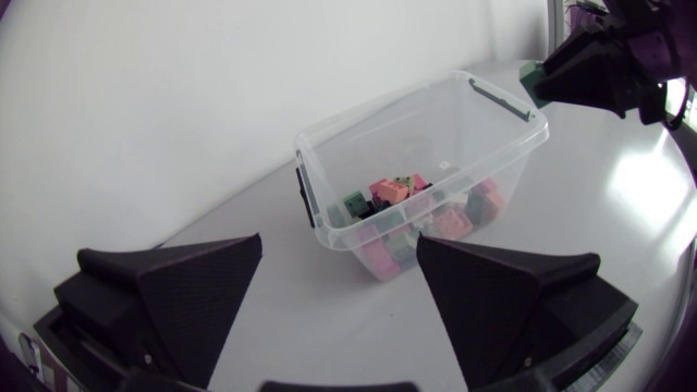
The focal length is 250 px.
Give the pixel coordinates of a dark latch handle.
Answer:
(302, 188)

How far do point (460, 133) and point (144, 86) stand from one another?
2.010 ft

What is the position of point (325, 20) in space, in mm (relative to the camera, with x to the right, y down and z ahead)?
(-29, -347, 465)

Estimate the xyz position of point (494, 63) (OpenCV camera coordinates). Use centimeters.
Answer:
(55.0, -40.0, 67.2)

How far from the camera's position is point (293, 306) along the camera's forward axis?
13.23 inches

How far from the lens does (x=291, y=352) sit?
0.924 ft

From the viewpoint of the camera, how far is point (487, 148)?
330 millimetres

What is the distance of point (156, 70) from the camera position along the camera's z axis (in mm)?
361

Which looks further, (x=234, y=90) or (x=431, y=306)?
(x=234, y=90)

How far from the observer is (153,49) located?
33.5 centimetres

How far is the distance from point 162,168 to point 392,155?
50.0cm

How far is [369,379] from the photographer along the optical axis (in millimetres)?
229

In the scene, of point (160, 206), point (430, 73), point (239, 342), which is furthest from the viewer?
point (430, 73)

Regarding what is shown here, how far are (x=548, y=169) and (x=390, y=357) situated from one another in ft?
1.377

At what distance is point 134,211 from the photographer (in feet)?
1.549

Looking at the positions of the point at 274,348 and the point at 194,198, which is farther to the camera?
the point at 194,198

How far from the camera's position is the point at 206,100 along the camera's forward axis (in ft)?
1.470
